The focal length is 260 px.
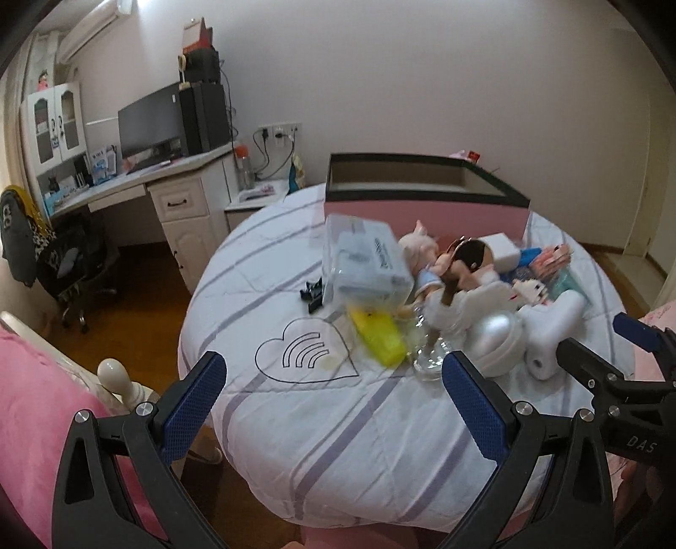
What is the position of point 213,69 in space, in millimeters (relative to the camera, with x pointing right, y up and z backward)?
(-613, 1084, -915)

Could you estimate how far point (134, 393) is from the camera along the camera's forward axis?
1.182ft

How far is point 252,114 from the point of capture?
4.018ft

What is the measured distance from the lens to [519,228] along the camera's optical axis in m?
0.289

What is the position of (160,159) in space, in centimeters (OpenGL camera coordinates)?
(-97.6, 67.7, -113.8)

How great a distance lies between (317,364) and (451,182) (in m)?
0.463

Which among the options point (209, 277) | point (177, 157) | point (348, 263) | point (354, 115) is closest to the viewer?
point (348, 263)

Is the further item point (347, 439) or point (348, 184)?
point (348, 184)

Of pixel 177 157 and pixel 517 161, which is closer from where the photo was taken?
pixel 177 157

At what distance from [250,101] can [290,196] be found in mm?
1200

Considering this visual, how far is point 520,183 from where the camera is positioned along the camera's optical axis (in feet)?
4.480

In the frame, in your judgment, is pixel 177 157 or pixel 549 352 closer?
pixel 549 352

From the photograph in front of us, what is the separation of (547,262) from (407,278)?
0.167 m

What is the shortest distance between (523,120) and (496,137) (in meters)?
0.274

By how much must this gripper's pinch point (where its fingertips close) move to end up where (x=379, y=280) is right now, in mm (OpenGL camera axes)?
(31, 34, -35)

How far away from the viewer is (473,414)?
7.5 cm

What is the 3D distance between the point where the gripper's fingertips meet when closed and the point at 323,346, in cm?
5.2

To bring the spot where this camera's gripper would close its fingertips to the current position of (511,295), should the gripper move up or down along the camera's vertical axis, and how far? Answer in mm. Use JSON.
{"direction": "up", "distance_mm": 23}

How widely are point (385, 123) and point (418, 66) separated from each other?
1.371 feet

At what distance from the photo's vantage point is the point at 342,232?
0.198m

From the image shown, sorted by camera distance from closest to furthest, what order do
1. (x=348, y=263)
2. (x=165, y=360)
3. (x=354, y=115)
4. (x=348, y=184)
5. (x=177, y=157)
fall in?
(x=348, y=263) → (x=348, y=184) → (x=165, y=360) → (x=177, y=157) → (x=354, y=115)

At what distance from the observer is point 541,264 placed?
20.3 centimetres

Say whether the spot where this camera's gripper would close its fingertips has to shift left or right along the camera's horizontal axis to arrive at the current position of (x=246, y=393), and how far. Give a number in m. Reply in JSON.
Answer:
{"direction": "left", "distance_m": 0.055}

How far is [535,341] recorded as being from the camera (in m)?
0.130

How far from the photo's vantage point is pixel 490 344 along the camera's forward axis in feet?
0.431

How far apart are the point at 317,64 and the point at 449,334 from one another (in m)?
1.496

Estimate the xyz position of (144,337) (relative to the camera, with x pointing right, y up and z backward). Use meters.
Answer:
(-0.992, -0.313, -1.092)
